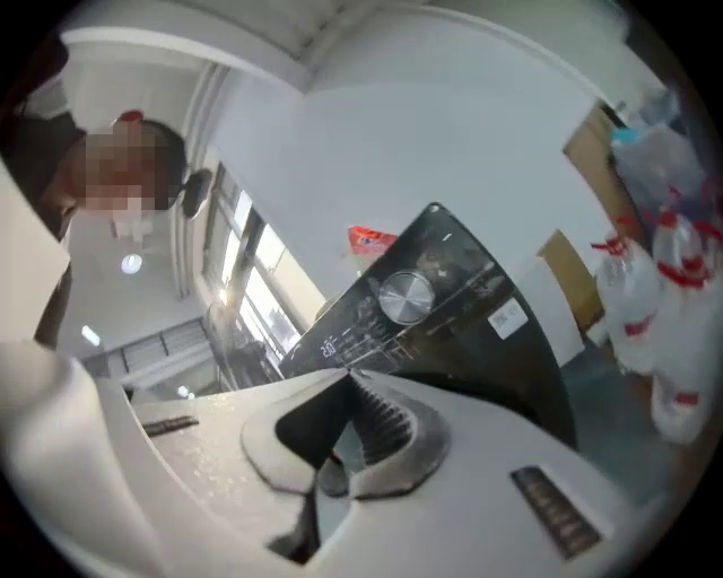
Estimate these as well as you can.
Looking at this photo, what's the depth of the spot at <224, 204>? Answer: 247.5 cm or so.
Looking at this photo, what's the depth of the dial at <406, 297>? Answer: 19.9 cm or so.
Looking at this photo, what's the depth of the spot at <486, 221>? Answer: 67.5 cm or so.
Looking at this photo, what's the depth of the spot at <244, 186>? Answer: 151.4 cm or so.
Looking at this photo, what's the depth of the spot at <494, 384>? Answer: 15.8 cm or so.
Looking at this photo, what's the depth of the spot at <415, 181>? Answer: 78.8 cm or so.
